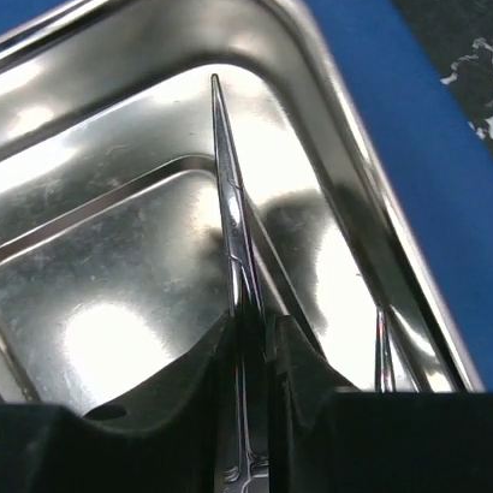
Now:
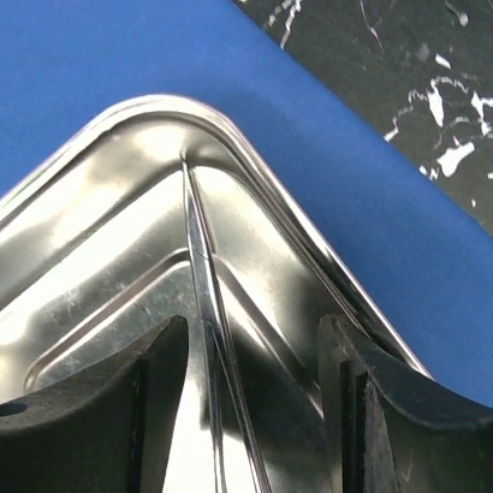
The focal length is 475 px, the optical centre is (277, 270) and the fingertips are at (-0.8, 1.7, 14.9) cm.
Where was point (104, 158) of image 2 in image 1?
[135, 20]
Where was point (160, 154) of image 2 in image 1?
[197, 37]
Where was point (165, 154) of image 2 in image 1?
[203, 39]
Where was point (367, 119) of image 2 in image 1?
[427, 56]
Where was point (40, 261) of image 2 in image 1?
[21, 133]
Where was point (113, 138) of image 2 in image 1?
out of view
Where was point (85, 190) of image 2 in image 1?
[102, 57]
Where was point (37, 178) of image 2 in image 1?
[49, 21]
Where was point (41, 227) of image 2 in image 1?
[38, 89]
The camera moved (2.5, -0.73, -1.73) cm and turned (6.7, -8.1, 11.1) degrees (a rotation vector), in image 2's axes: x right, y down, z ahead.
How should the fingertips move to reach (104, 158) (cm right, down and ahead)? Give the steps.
Match in image 1: (135, 20)
Lens distortion: small
Without the rotation = (135, 20) rotated by (-6.7, 8.1, -11.1) degrees = (174, 117)
Parallax in x = 174 − 104 = 70 px
Pixels from centre = 174 − 277 = -103 px
Depth = (focal length × move right − pixels from centre × move ahead) / parallax = (475 × 2.5 − (-103) × (-1.73)) / 70 = (1187.5 − 178.19) / 70 = 1009.31 / 70 = 14.4 cm
Right of the camera = (x − centre x) × depth / focal length = (104 − 277) × 14.4 / 475 = -5.2 cm
Down from the camera = (y − centre y) × depth / focal length = (158 − 270) × 14.4 / 475 = -3.4 cm
Offset = (right, down, depth) − fingertips = (-5.2, -3.4, 14.4) − (-0.8, 1.7, 14.9) = (-4.4, -5.1, -0.5) cm
If I closed now, would that point be between the fingertips? no
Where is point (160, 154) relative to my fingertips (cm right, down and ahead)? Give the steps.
Match in image 1: (197, 37)
Lens distortion: small
Without the rotation = (197, 37) rotated by (-6.7, 8.1, -11.1) degrees = (231, 118)
Parallax in x = 231 − 160 = 71 px
Pixels from centre = 231 − 277 = -46 px
Depth = (focal length × move right − pixels from centre × move ahead) / parallax = (475 × 2.5 − (-46) × (-1.73)) / 71 = (1187.5 − 79.58) / 71 = 1107.92 / 71 = 15.6 cm
Right of the camera = (x − centre x) × depth / focal length = (160 − 277) × 15.6 / 475 = -3.8 cm
Down from the camera = (y − centre y) × depth / focal length = (154 − 270) × 15.6 / 475 = -3.8 cm
Offset = (right, down, depth) − fingertips = (-3.8, -3.8, 15.6) − (-0.8, 1.7, 14.9) = (-3.0, -5.5, 0.7) cm
If I closed now, would that point be between the fingertips? no
